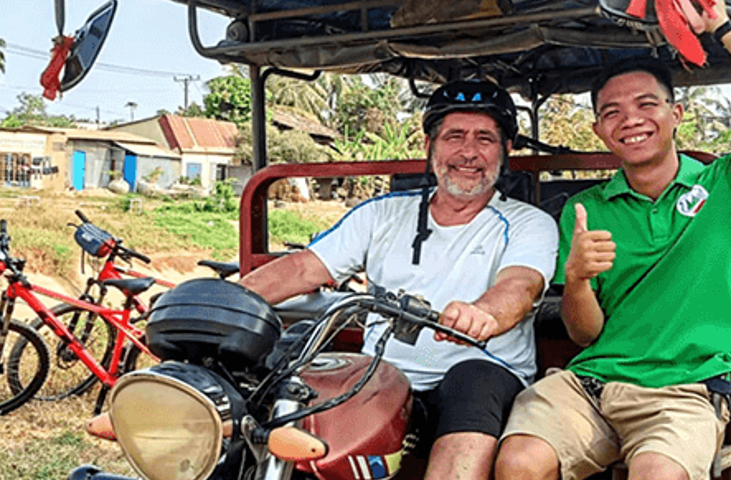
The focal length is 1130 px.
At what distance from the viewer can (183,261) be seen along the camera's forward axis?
21186 mm

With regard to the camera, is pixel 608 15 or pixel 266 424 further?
pixel 608 15

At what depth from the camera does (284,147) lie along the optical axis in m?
39.4

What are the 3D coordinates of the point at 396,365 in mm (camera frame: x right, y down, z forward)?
(84, 342, 3085)

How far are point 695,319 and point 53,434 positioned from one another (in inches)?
192

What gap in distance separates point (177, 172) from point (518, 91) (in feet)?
157

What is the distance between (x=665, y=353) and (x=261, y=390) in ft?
4.41

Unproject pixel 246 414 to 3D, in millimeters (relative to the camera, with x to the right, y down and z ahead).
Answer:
(-232, 341, 2185)

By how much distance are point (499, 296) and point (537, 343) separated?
779mm

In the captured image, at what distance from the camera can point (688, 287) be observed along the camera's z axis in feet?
10.5

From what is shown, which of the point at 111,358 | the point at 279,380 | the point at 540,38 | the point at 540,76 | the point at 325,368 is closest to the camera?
the point at 279,380

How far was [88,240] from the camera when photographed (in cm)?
777

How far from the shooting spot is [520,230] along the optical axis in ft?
10.9

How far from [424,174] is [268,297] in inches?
31.2

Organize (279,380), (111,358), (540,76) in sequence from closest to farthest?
(279,380), (540,76), (111,358)

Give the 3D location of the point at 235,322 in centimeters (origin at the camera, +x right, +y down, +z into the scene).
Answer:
(-26, 16, 220)

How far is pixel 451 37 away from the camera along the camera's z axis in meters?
4.08

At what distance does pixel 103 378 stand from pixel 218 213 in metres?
25.4

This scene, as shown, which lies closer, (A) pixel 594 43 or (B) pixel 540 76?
(A) pixel 594 43

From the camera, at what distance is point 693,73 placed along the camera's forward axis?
5303 mm

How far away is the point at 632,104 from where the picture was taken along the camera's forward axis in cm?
336

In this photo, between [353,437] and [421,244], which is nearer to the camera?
[353,437]

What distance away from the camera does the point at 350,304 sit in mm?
2364
